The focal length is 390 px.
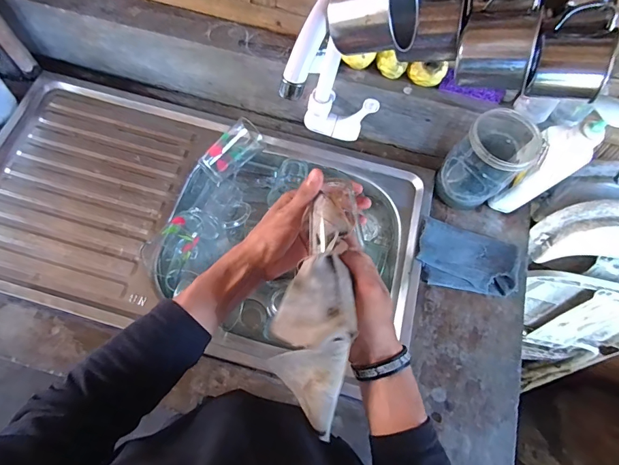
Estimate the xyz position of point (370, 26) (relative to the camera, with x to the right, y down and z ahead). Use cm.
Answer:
(5.7, -19.4, 37.5)

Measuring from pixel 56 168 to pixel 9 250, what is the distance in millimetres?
156

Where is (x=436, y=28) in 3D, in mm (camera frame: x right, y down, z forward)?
(119, -192, 378)

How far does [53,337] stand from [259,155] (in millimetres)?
431

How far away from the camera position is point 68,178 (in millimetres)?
649

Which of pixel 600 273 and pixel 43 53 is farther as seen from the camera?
pixel 600 273

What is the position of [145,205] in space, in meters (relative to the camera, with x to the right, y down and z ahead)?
(-0.275, -0.045, 0.642)

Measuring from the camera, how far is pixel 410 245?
652 millimetres

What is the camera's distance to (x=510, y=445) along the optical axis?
22.00 inches

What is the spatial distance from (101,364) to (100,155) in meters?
0.43

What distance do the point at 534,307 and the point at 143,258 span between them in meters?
0.79

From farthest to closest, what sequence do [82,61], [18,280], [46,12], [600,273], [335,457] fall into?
[600,273]
[82,61]
[46,12]
[18,280]
[335,457]

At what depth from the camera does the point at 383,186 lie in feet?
2.29

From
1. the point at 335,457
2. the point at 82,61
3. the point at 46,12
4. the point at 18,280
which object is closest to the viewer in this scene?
the point at 335,457

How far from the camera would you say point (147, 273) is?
600 mm

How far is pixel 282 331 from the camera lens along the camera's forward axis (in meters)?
0.35

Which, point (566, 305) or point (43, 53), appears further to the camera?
point (566, 305)

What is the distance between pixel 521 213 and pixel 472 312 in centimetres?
21.5

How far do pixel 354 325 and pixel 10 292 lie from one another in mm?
527

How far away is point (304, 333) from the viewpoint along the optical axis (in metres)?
0.35

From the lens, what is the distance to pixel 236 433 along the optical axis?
31.4 cm

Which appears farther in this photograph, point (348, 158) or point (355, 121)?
point (348, 158)

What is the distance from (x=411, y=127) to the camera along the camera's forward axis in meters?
0.68
